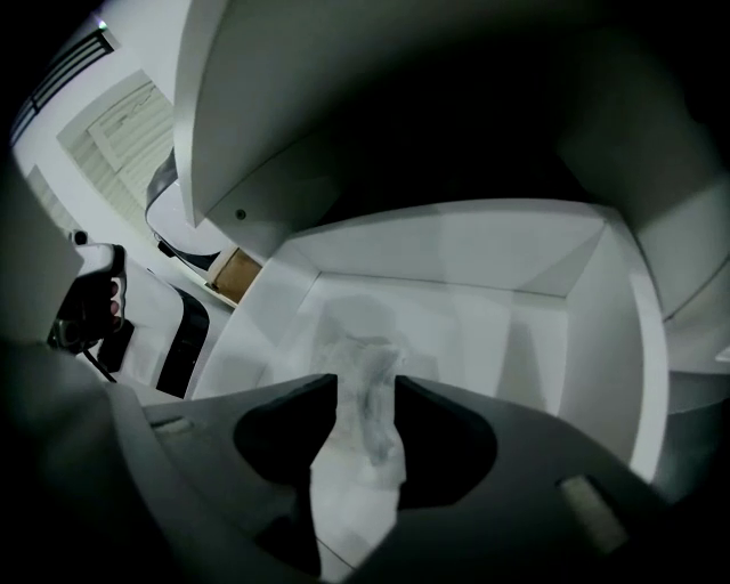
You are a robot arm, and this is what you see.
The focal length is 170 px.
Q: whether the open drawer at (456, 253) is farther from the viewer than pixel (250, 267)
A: No
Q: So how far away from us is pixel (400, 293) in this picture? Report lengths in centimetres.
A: Around 19.5 centimetres
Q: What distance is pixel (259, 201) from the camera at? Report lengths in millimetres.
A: Around 216 millimetres
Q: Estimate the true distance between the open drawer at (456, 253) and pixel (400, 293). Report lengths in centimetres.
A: Around 8.3 centimetres
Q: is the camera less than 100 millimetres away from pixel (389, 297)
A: No
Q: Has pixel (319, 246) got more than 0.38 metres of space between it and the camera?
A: No
